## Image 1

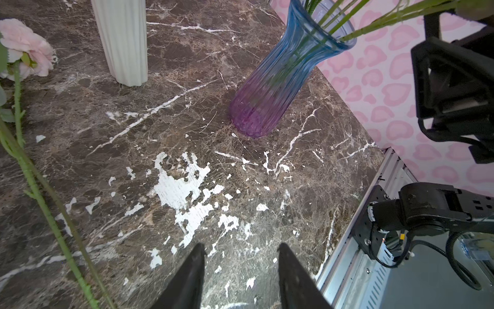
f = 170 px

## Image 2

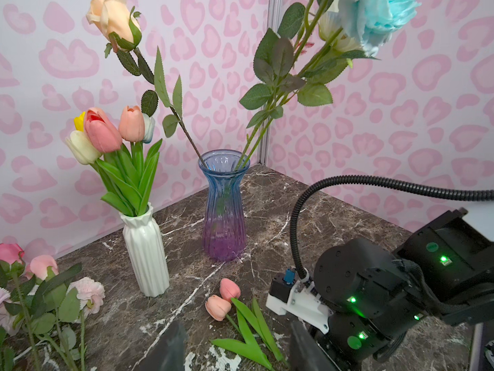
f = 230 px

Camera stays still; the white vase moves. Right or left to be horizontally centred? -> right
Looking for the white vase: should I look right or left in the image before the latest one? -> left
